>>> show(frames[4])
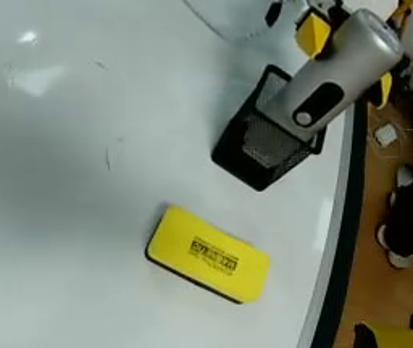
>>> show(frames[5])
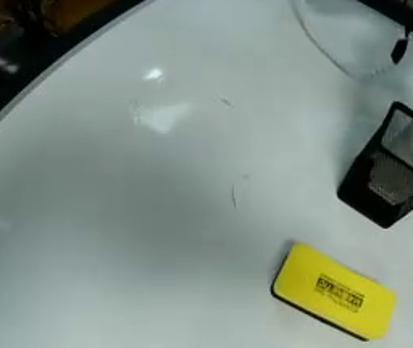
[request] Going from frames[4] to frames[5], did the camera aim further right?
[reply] no
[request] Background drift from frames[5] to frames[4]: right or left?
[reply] left
